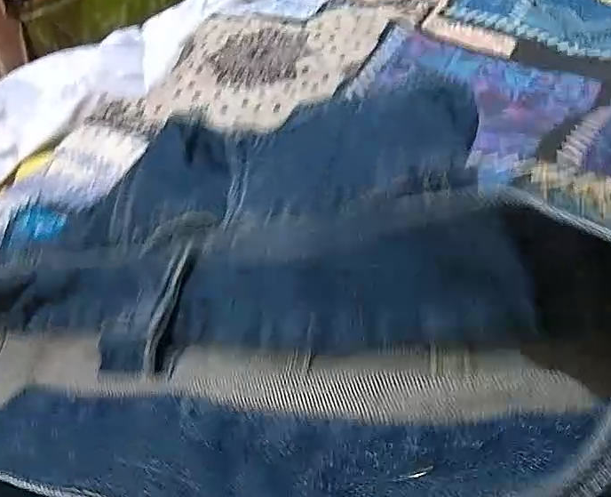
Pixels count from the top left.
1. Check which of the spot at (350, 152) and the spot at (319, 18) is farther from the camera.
The spot at (319, 18)
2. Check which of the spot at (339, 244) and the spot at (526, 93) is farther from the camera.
The spot at (526, 93)
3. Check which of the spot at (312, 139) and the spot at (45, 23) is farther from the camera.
The spot at (45, 23)
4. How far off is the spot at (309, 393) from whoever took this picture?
0.160 meters
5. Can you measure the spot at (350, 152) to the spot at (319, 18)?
0.380 meters
